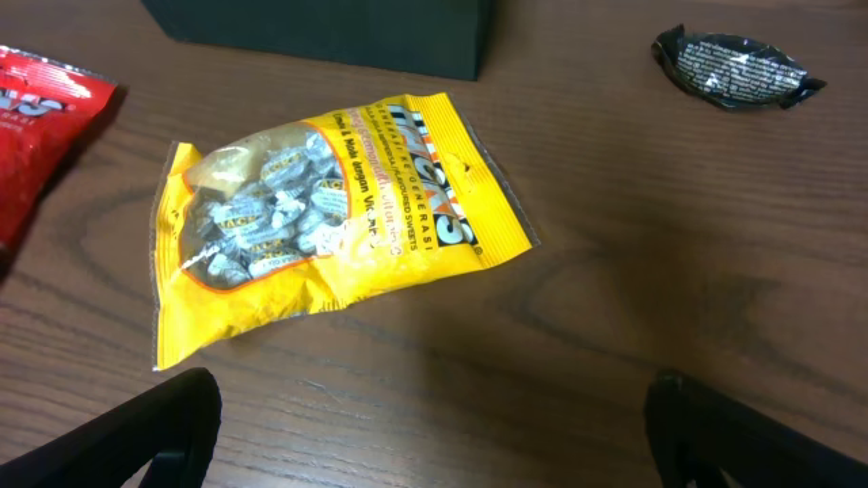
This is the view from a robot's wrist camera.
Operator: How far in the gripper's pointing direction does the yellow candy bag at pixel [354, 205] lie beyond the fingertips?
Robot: 0.106 metres from the fingertips.
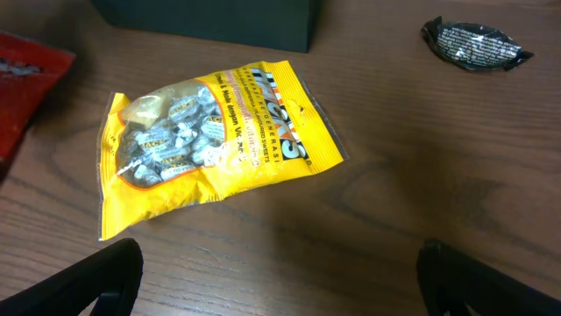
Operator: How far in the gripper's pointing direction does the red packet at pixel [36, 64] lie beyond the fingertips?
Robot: 0.181 metres from the fingertips.
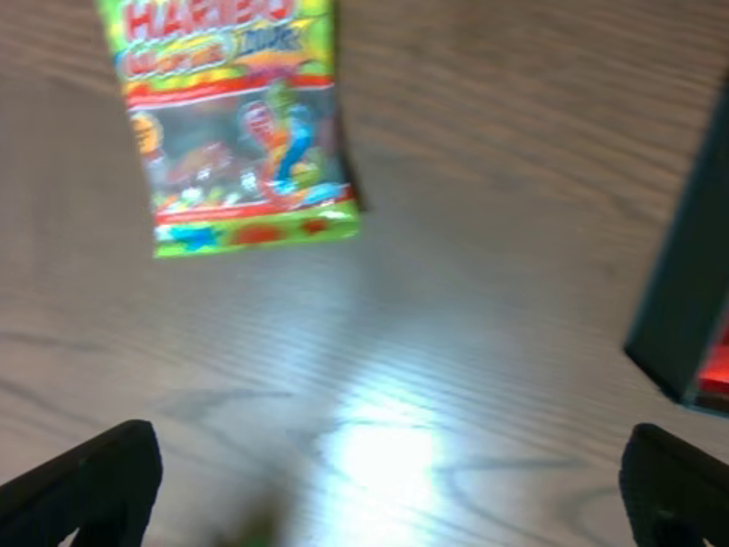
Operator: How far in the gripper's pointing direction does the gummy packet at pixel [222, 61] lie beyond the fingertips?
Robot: 0.245 metres from the fingertips.
